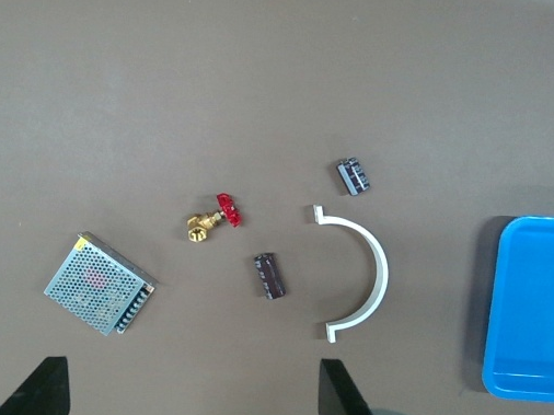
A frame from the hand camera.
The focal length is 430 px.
For alignment with the dark cylindrical capacitor located at column 264, row 261, is a rightward move of the end effector required? Write 1 for yes and 0 for no.

1

Teleop check — nudging the hand 60 cm forward, would it still be short of the dark cylindrical capacitor located at column 264, row 261? Write 1 for yes and 0 for no.

0

